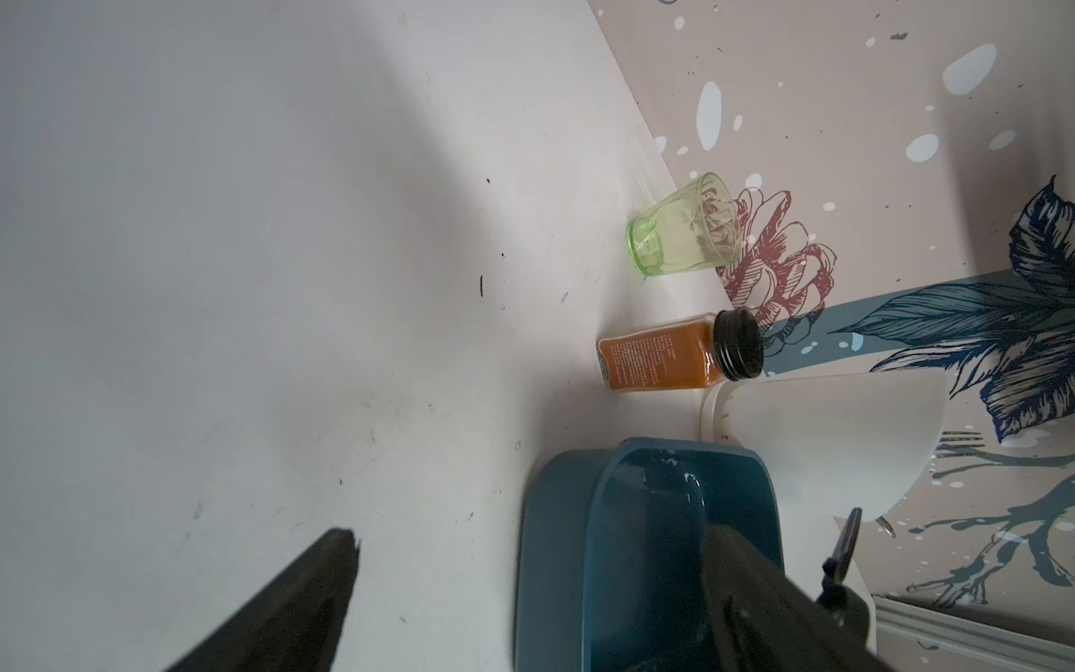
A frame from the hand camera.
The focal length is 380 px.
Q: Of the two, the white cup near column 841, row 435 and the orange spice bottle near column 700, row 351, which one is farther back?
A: That would be the white cup.
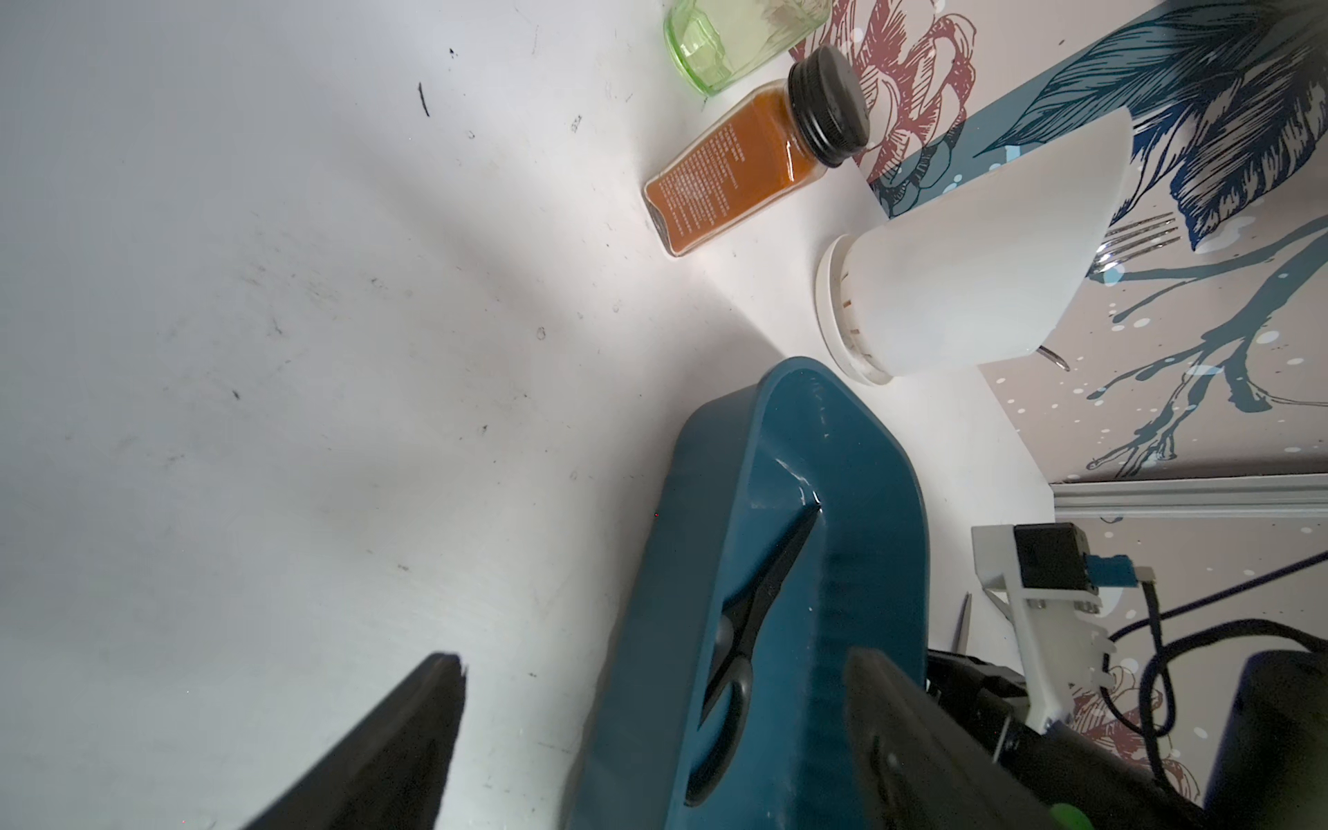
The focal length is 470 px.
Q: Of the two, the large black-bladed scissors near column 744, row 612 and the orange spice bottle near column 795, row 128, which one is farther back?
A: That would be the large black-bladed scissors.
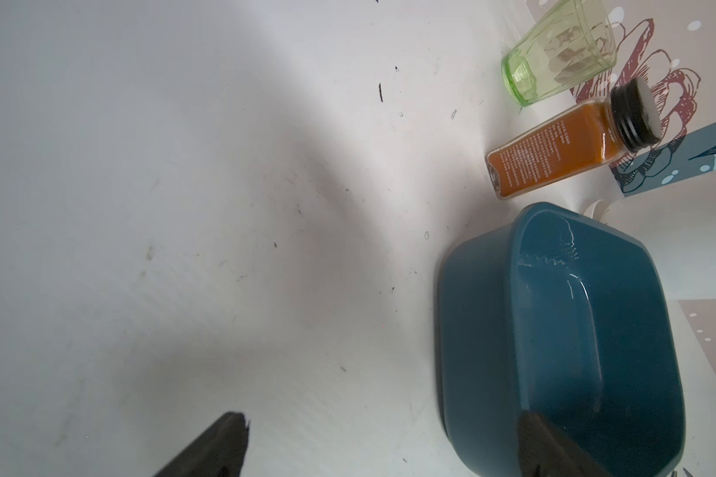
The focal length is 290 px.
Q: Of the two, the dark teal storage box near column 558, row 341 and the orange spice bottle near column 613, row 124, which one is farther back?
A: That would be the dark teal storage box.
